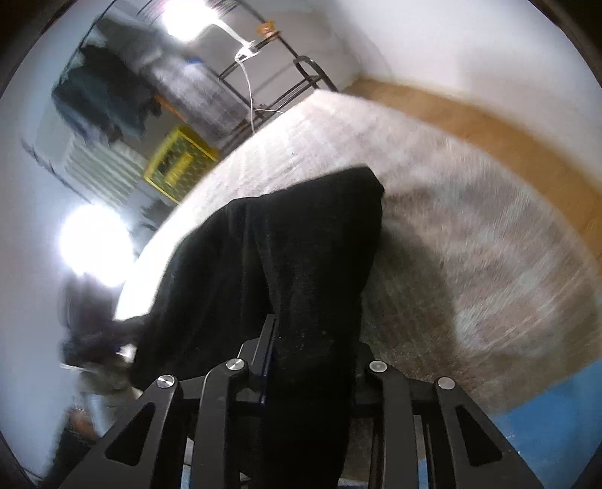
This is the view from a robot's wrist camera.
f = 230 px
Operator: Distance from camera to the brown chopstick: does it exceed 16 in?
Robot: I don't see any brown chopstick in this image.
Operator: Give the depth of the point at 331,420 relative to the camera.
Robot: 2.9 in
